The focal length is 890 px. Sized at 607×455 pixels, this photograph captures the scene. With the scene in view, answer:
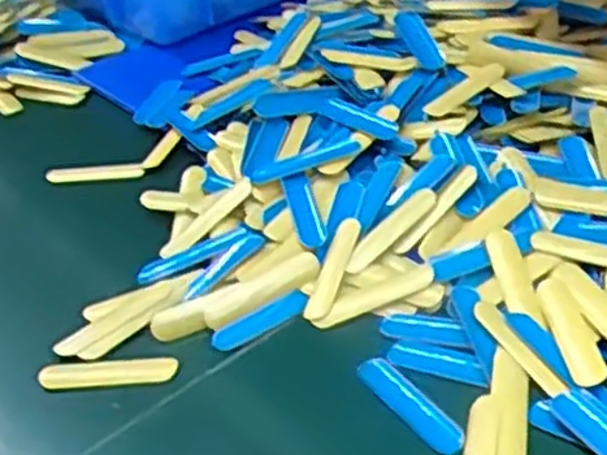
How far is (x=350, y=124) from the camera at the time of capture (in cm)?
51.9

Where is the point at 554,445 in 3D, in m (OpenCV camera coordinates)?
(0.101, 0.088, 0.351)

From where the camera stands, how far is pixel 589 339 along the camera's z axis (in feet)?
1.247

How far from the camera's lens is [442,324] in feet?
1.345

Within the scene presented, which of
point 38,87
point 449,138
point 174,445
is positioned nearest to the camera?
point 174,445

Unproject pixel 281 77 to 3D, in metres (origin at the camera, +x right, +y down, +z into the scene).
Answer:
(-0.014, -0.100, 0.590)

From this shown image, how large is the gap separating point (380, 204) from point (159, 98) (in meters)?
0.235

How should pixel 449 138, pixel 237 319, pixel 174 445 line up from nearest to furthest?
pixel 174 445 < pixel 237 319 < pixel 449 138

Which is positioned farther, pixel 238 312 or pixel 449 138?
pixel 449 138

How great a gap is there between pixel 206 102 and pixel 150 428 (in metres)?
0.284

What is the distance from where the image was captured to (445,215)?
1.501 feet

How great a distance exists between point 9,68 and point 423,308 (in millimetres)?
444

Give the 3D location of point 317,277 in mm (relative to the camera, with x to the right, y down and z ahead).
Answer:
(7, 25, 450)

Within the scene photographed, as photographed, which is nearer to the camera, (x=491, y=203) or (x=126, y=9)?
(x=491, y=203)

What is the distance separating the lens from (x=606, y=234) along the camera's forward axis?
0.433 metres

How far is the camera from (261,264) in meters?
0.459

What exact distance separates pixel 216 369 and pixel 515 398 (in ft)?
0.457

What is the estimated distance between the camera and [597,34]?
583 mm

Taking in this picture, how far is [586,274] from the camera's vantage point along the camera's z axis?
41.5cm

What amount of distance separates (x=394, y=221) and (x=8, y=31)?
0.456 metres

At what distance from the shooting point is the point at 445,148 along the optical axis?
49.2 centimetres

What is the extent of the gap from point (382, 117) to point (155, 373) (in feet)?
0.659

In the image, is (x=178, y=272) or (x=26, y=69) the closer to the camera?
(x=178, y=272)
